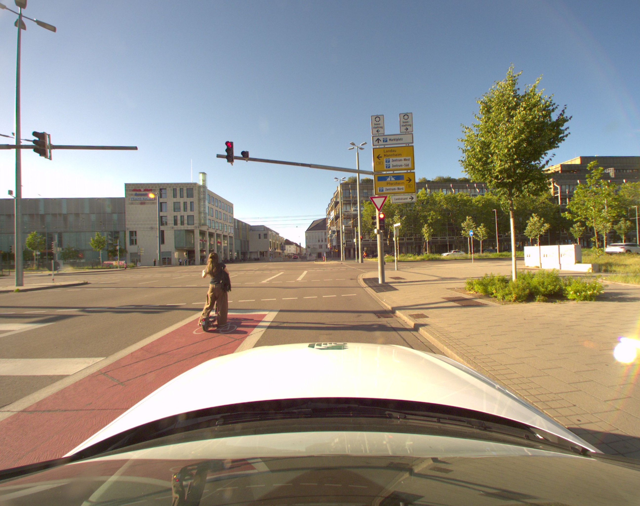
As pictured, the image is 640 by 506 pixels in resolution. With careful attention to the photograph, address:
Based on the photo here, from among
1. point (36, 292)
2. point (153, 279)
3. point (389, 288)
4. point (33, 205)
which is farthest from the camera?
point (33, 205)

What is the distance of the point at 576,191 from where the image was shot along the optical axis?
18.8 metres

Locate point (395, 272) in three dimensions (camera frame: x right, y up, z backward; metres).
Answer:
(4.86, -1.40, -16.35)

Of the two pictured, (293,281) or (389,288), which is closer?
(389,288)

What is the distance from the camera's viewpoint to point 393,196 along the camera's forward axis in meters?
11.1

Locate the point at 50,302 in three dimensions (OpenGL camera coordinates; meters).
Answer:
(-9.07, -1.65, -7.92)

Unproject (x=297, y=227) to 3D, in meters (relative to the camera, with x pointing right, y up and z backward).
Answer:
(-4.19, 3.75, -37.22)

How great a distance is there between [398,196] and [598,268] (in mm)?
11957

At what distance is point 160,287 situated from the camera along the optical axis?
11.3 m

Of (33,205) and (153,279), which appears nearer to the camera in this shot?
(153,279)

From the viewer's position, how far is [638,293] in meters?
6.14

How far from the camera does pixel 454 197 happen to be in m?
59.2

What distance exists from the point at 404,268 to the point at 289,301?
13.9 meters

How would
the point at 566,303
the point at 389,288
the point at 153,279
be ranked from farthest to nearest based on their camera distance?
the point at 153,279 → the point at 389,288 → the point at 566,303

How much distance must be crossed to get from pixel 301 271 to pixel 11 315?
15.0m

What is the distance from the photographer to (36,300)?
8402 mm

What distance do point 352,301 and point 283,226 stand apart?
30.8 metres

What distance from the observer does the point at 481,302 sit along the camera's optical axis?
624cm

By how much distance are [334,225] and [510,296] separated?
64.1m

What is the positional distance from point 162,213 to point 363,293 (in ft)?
225

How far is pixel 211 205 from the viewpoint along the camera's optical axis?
70490mm

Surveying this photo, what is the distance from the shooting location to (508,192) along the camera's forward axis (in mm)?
7385
